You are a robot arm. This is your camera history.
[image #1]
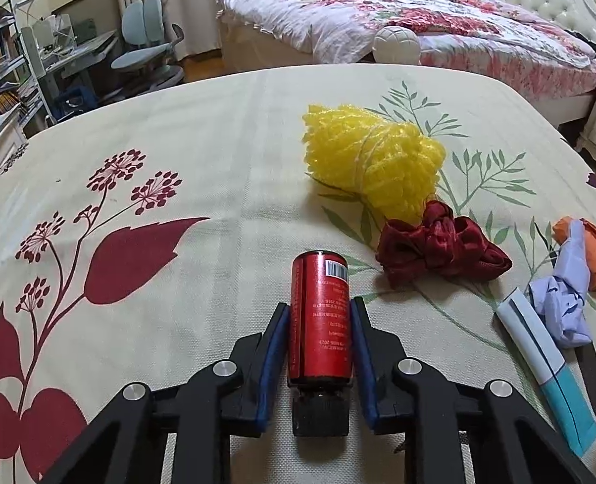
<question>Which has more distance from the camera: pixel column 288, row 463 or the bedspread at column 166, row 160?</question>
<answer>The bedspread at column 166, row 160.</answer>
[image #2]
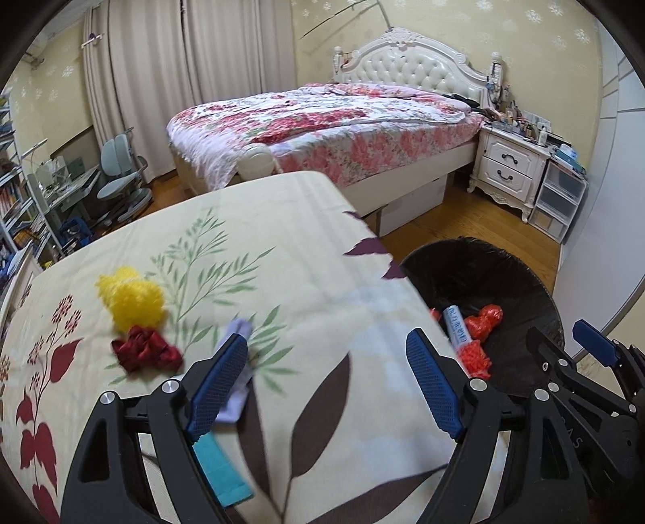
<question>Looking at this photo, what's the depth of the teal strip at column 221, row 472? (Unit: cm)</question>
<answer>10.2 cm.</answer>
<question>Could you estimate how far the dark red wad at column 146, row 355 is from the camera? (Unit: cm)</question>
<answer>14.5 cm.</answer>
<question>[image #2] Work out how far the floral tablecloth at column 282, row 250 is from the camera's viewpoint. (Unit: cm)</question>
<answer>24.9 cm.</answer>
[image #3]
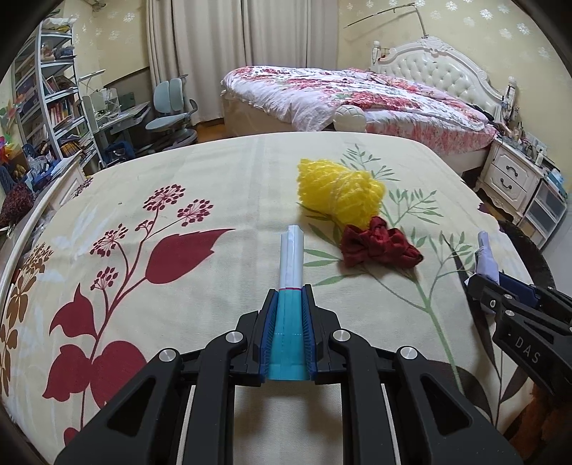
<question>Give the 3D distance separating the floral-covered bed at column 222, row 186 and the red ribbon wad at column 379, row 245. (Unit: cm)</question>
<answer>18.3 cm.</answer>
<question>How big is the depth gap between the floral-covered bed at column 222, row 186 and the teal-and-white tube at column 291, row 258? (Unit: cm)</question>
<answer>11.6 cm.</answer>
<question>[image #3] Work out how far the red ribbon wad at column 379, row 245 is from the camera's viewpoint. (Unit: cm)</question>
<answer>14.6 cm.</answer>
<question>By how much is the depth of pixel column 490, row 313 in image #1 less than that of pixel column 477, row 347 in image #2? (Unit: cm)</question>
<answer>16.7 cm.</answer>
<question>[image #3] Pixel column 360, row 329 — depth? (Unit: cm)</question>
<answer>12.6 cm.</answer>
